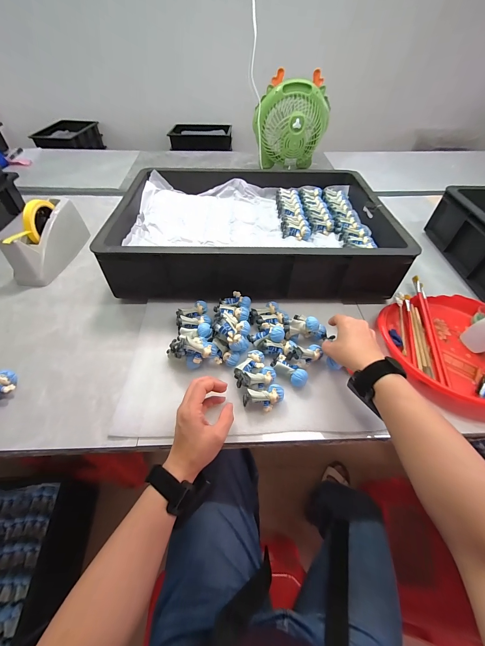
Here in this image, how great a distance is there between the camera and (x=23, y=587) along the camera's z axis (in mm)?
667

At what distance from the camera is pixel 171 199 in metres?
0.673

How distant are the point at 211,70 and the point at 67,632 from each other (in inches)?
101.34

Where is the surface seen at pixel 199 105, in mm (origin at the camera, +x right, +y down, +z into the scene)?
(-328, -1653, 1969)

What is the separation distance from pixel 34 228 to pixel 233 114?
1961 millimetres

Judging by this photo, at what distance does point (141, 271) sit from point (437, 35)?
2.401 metres

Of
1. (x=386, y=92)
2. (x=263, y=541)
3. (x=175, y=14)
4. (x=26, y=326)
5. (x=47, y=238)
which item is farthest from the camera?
(x=386, y=92)

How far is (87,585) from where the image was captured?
252 mm

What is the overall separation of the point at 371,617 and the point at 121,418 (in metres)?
0.491

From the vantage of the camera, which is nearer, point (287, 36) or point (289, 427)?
point (289, 427)

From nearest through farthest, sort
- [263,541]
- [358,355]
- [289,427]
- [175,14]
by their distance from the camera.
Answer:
1. [358,355]
2. [289,427]
3. [263,541]
4. [175,14]

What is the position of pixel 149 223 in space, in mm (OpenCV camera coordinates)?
(-210, -226, 588)

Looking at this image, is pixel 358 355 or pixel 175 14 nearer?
pixel 358 355

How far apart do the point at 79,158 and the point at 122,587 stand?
1.356 meters

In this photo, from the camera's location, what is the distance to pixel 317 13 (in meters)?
1.610

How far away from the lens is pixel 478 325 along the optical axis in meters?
0.449

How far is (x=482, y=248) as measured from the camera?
54.5cm

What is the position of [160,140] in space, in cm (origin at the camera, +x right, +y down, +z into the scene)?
(-68.5, -152.3, 216.3)

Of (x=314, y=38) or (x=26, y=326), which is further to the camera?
(x=314, y=38)

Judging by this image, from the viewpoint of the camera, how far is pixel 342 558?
0.471 m

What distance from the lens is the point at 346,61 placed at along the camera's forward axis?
1764 mm

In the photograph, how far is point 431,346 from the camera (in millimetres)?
465

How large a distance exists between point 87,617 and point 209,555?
0.772ft
